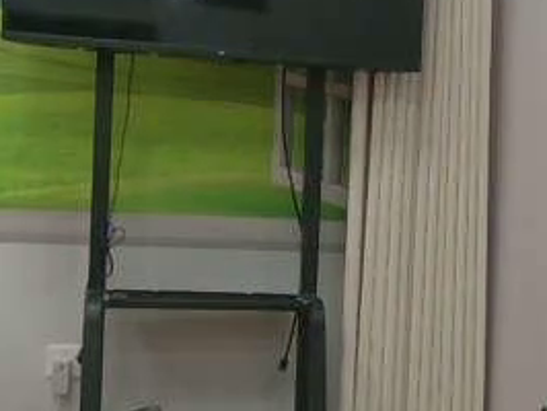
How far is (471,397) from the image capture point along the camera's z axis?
6.693ft

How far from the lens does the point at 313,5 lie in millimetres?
1898

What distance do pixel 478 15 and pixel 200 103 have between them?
74.2 cm

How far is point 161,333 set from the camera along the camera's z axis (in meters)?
2.084

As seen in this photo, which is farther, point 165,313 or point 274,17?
point 165,313

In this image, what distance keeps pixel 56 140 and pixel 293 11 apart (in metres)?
0.672

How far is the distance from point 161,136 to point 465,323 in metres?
0.913

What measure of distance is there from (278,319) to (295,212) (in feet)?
0.936

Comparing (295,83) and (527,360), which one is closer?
(527,360)

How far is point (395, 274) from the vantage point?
79.25 inches

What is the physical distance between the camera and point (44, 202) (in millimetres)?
2046

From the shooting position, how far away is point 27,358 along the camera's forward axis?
2.044 metres

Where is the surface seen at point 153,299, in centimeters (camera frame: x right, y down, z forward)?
(-26.7, 21.1, 181.3)

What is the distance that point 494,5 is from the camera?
2089 millimetres

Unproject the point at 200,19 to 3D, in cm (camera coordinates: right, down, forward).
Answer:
(-16.3, -42.0, 185.4)

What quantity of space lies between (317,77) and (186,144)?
1.240 ft

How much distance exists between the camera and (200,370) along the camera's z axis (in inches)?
82.60

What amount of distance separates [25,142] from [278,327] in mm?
794

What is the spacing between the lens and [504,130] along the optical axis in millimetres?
2034

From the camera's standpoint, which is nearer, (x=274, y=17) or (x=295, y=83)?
(x=274, y=17)

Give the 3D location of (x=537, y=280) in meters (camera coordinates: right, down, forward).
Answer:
(0.613, 0.174, 1.835)
